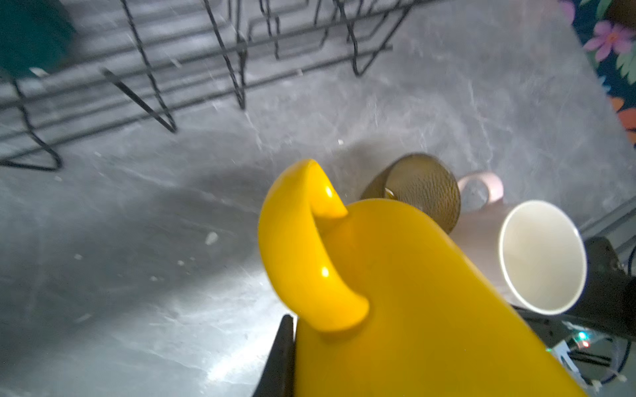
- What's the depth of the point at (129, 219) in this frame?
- 21.6 centimeters
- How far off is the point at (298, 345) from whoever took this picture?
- 6.7 centimeters
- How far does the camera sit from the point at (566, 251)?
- 18.5 centimeters
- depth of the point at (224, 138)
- 24.2 centimeters
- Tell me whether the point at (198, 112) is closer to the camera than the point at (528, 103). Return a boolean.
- True
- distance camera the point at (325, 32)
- 27.6 centimeters
